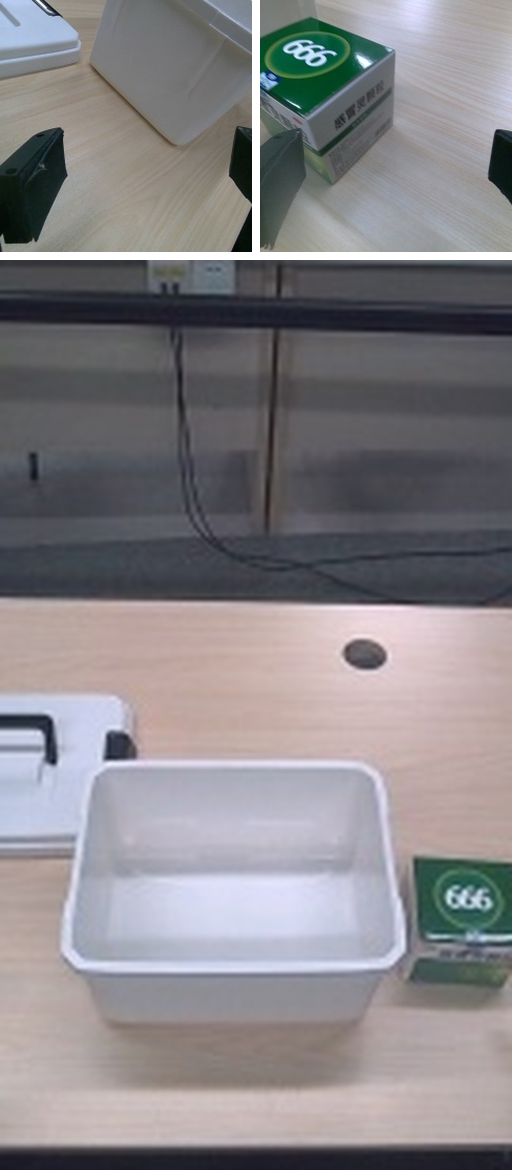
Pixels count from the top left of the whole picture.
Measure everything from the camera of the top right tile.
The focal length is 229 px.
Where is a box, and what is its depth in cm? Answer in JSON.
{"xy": [316, 89], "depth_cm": 12.5}
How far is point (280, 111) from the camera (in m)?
0.132
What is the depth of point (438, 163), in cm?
18.0
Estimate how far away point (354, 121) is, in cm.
14.9
